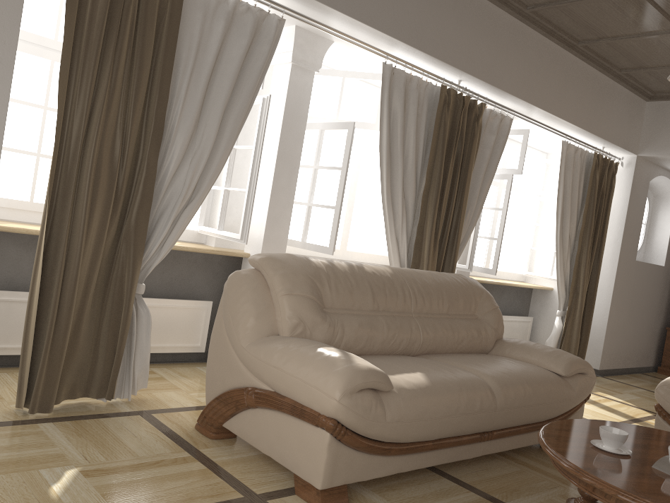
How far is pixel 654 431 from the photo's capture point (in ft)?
9.34

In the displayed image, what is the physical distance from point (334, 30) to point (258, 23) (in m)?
0.50

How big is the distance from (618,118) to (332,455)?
16.4ft

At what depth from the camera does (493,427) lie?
9.97 ft

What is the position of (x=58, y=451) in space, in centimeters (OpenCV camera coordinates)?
(-111, 80, 253)

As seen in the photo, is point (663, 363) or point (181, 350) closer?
point (181, 350)

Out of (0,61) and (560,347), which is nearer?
(0,61)

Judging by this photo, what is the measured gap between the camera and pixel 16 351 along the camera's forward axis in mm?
3453

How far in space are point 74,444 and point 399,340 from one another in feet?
5.26

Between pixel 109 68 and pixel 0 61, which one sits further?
pixel 109 68

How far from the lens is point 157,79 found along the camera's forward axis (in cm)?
307

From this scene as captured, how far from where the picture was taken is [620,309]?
663cm

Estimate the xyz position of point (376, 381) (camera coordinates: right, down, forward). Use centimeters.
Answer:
(16, 51, 247)

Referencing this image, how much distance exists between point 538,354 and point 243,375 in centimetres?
183

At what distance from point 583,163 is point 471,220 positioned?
5.83 feet

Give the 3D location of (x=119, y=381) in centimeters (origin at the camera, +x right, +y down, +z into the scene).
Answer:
(-112, 67, 326)

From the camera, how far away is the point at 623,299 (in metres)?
6.64

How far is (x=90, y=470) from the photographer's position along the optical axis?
2.40 m

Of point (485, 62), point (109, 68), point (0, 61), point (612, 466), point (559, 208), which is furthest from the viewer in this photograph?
point (559, 208)

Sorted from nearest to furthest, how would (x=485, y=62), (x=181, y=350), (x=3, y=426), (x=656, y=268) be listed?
(x=3, y=426) → (x=181, y=350) → (x=485, y=62) → (x=656, y=268)

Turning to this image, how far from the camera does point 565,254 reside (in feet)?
19.9

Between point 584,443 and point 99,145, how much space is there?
246cm

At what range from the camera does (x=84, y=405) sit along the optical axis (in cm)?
310
